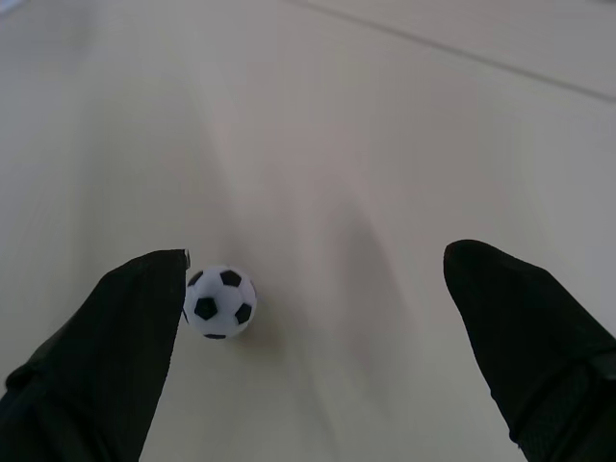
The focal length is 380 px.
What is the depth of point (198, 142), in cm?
19.3
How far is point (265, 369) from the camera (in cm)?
12.8
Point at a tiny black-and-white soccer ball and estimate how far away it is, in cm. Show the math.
Location: (218, 301)
Opposite edges: (216, 339), (225, 265)
Apparent size = √((225 − 216)² + (339 − 265)²) = 75 px
Physical size ≈ 2.7 cm
Depth = focal length × physical size ÷ apparent size = 380 × 2.7 ÷ 75 = 13.7 cm
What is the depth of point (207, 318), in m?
0.127
